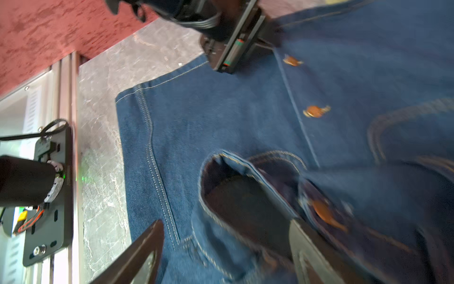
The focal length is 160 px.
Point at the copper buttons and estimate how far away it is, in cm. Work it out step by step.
Position in the image: (315, 112)
Endpoints: (303, 111), (326, 112)
Apparent span = sqrt((326 - 303)^2 + (112 - 111)^2) = 23 px
True span ≈ 2.6 cm
Depth = focal length * true span / apparent span = 160 * 2.6 / 23 = 18.1 cm
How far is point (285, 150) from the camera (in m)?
0.19
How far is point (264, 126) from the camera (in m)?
0.20
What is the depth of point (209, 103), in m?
0.24
